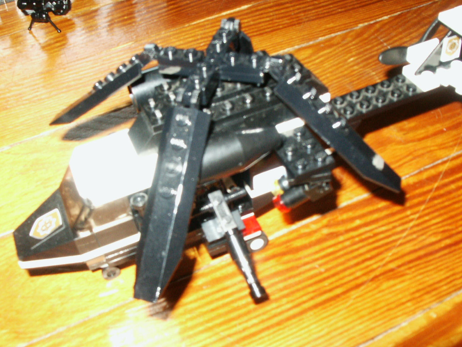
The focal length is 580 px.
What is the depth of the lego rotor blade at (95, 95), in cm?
23.7
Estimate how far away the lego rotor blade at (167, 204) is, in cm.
18.7
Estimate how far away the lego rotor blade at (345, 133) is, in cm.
21.2
